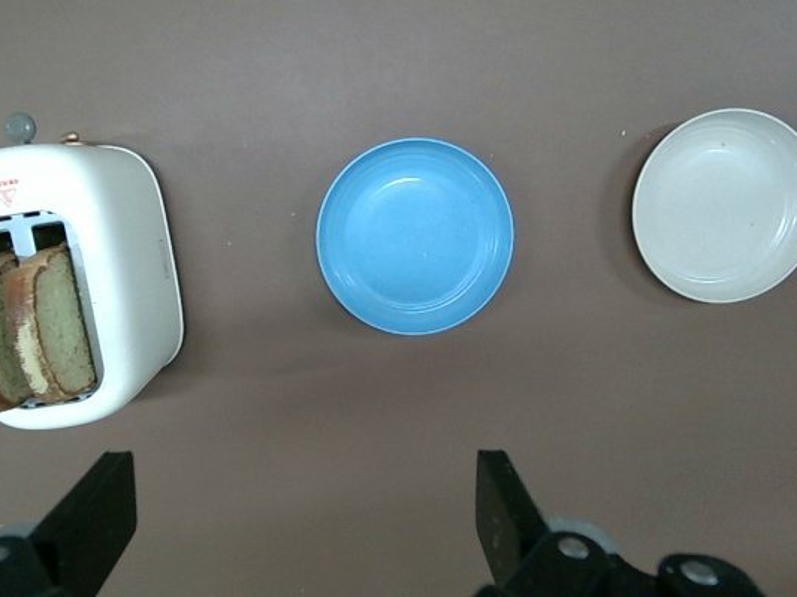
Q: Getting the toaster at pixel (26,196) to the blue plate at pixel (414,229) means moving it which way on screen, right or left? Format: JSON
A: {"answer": "right"}
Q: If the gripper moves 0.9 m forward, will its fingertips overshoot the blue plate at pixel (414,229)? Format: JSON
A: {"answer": true}
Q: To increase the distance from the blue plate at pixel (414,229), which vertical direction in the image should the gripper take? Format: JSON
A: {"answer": "down"}
